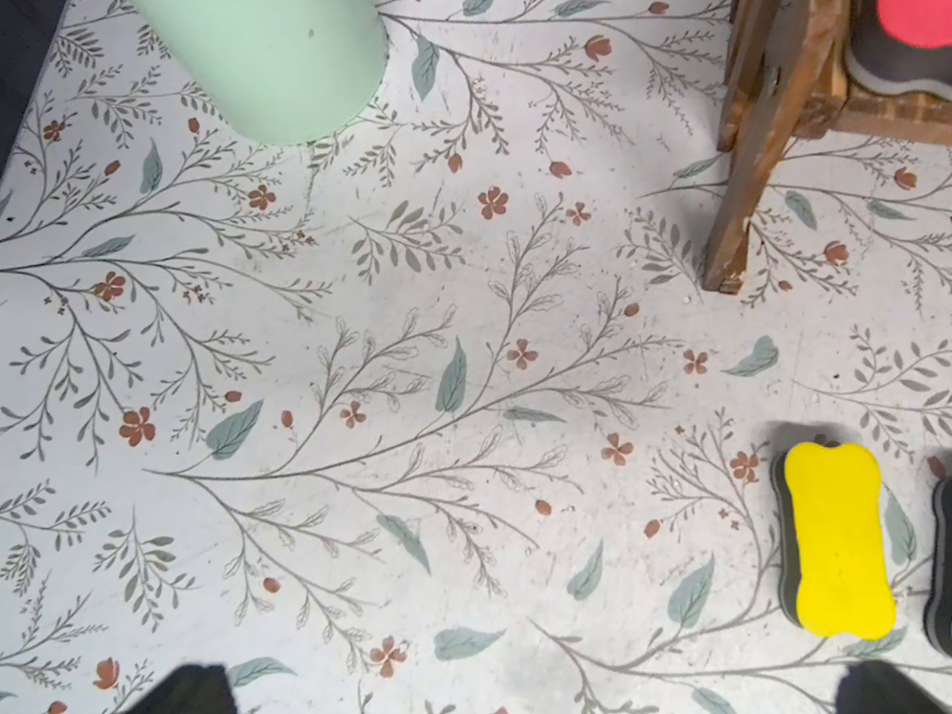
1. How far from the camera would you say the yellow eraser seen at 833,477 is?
26.8 centimetres
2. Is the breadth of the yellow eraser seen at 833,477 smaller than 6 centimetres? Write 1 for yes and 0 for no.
1
